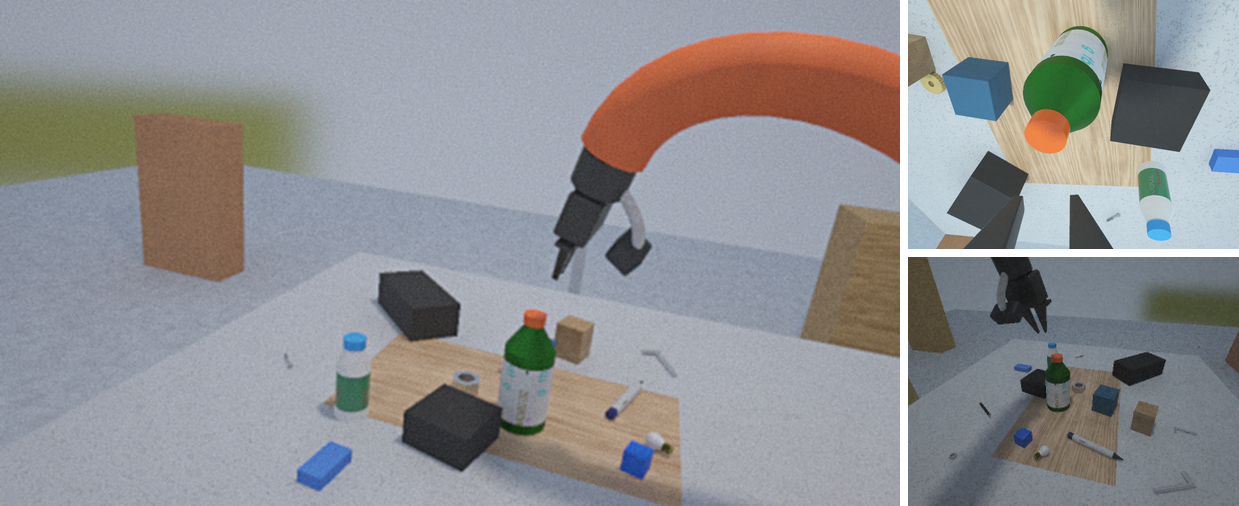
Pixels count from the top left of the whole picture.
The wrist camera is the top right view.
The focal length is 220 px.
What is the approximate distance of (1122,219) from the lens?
48.1 centimetres

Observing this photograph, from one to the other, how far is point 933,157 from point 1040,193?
241 mm

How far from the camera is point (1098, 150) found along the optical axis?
1.208ft

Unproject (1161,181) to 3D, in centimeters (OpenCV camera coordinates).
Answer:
(13.2, 8.5, 32.9)

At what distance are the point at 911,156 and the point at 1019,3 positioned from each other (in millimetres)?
425

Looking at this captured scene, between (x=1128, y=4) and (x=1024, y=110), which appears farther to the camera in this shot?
(x=1024, y=110)

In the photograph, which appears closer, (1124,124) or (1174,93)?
(1174,93)

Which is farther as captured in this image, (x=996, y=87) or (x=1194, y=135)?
(x=1194, y=135)

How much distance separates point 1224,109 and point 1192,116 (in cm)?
7.2

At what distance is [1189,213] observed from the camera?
0.42 m

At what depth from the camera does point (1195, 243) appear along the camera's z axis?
485mm

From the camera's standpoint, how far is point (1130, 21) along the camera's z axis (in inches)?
9.50

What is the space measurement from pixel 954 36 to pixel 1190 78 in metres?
0.30

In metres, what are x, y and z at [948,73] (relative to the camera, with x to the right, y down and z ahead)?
(-0.148, -0.060, 0.261)

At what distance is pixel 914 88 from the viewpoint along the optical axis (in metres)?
0.36

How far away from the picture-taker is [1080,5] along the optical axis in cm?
24.1

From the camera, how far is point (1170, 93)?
235 millimetres

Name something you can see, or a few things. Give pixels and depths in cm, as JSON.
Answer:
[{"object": "gear", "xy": [933, 83], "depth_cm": 33.2}, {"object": "cube", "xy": [979, 88], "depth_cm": 26.1}, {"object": "bottle", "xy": [1065, 88], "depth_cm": 16.1}, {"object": "bolt", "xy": [1116, 215], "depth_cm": 46.4}, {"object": "block", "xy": [1225, 161], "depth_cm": 31.4}, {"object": "box", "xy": [1156, 106], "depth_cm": 24.8}]
